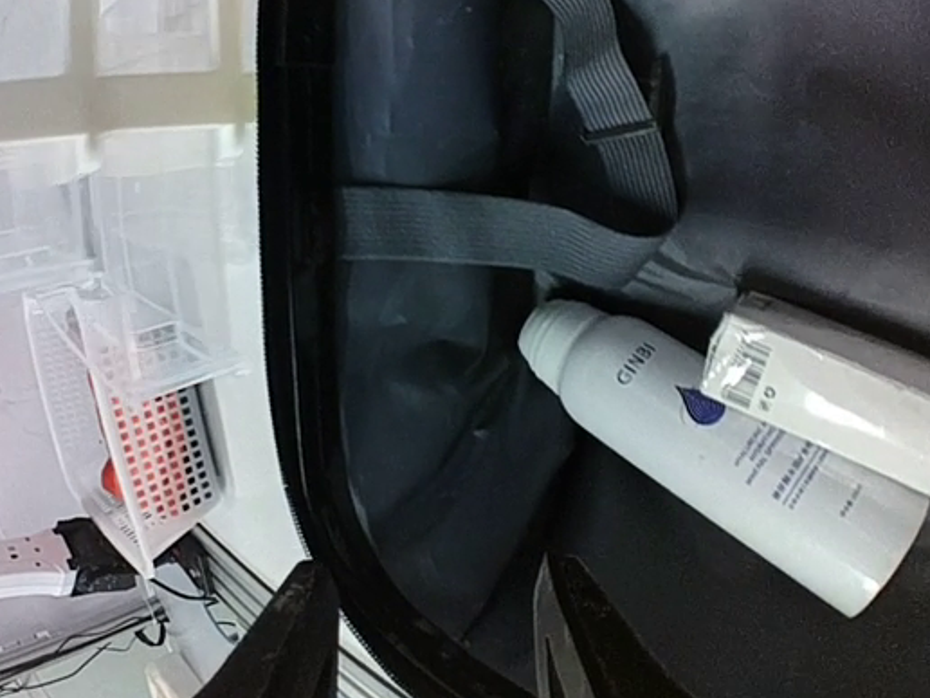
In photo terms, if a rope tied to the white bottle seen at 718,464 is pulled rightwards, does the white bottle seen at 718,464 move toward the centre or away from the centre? away from the centre
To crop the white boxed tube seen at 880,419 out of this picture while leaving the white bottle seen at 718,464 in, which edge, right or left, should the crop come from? right
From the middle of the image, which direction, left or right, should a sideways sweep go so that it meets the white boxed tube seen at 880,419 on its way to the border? right
